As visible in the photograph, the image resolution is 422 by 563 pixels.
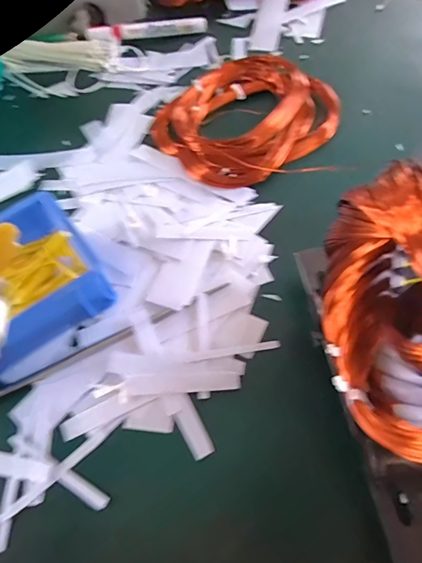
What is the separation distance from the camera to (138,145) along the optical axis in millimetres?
397

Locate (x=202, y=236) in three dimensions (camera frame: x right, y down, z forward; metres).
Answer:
(-0.007, -0.039, 0.333)

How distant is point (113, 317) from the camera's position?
0.999ft

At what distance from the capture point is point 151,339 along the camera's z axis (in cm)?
29.2

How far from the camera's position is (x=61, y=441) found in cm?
27.0

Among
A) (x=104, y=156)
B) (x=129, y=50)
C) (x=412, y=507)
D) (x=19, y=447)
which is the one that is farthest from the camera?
(x=129, y=50)

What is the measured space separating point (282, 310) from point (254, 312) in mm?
22

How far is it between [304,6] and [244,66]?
169 mm

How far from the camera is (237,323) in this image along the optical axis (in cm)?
29.9

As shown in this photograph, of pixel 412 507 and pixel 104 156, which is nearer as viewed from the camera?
pixel 412 507

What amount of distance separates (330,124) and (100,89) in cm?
26.4

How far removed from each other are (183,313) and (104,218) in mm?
121

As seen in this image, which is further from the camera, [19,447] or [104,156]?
[104,156]

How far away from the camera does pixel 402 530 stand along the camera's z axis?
0.209m

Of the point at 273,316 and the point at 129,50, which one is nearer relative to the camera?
the point at 273,316

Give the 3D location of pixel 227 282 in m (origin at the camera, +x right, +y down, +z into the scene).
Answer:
(0.013, 0.001, 0.314)

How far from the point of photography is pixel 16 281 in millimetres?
295

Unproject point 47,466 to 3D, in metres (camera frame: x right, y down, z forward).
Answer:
(-0.110, 0.124, 0.262)

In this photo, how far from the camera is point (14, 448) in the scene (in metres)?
0.267

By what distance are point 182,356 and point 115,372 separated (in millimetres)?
50

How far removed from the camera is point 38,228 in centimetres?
31.0

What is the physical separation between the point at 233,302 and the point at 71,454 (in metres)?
0.157

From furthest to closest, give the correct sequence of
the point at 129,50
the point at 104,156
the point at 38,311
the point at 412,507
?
the point at 129,50, the point at 104,156, the point at 38,311, the point at 412,507
